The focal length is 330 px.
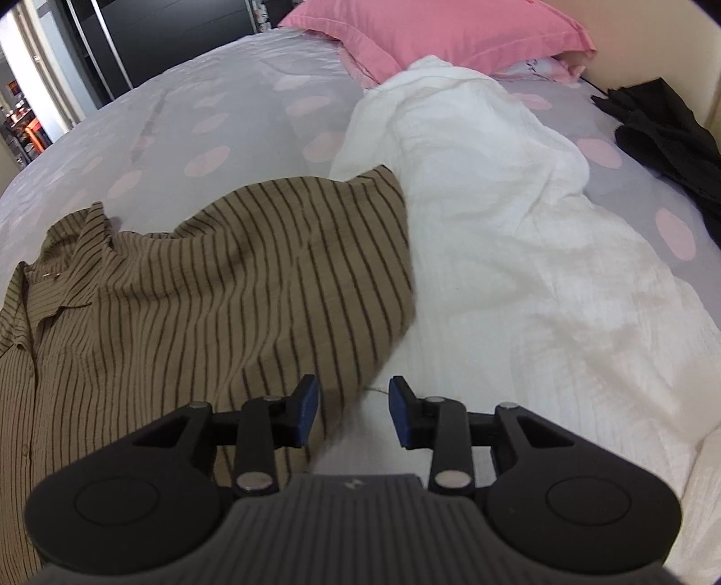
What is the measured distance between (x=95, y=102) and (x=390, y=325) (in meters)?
2.751

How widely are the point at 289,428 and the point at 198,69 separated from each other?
1.150 m

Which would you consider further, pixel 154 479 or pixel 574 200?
pixel 574 200

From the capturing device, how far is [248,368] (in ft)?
0.617

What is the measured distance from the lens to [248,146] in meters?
0.409

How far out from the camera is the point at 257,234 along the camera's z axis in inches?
10.98

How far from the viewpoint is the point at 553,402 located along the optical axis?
0.494 ft

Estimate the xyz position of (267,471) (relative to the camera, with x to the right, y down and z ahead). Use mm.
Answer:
(-17, 33, 59)

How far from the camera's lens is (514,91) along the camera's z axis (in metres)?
0.422

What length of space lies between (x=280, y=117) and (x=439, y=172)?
0.304m

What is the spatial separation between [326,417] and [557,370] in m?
0.132

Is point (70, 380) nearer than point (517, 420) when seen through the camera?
No

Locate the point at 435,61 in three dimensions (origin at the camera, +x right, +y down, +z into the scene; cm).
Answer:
(11.2, -33.2, 36.8)

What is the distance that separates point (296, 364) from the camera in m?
0.191

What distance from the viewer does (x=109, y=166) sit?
499mm

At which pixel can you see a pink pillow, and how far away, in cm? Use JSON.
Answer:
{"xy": [432, 32], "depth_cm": 39.5}

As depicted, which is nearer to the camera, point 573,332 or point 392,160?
point 573,332

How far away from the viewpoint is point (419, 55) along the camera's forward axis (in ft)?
1.325

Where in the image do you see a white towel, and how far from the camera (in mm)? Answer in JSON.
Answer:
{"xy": [517, 251], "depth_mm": 223}
